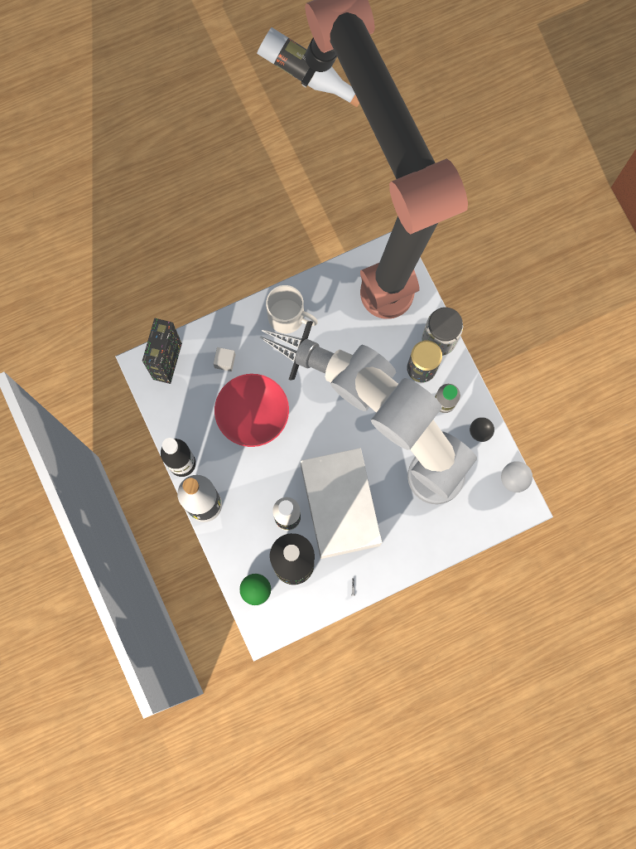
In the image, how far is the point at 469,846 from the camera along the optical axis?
328.5cm

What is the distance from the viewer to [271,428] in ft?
8.45

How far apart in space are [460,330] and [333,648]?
125.5 cm

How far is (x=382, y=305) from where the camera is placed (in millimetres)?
2538

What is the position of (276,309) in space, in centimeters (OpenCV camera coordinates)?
(-9.4, -25.7, 263.1)

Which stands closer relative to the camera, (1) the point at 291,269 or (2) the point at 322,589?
(2) the point at 322,589

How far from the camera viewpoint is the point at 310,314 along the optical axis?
254.6 centimetres

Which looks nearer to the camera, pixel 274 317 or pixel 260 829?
pixel 274 317

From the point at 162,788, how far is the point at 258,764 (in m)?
0.28

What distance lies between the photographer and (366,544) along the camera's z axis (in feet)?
8.05

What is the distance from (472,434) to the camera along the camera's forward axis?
2549 mm

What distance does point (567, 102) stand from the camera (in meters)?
3.71

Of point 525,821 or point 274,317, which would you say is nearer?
point 274,317

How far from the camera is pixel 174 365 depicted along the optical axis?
8.489 feet

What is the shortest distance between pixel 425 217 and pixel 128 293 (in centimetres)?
183.6

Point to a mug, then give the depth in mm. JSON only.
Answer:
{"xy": [286, 309], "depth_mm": 2631}

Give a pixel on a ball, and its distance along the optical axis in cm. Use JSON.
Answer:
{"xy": [255, 589], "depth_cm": 245.2}

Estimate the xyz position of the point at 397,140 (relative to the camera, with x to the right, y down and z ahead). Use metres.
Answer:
(0.133, -0.473, 1.961)

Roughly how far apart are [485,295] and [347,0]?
5.185 feet
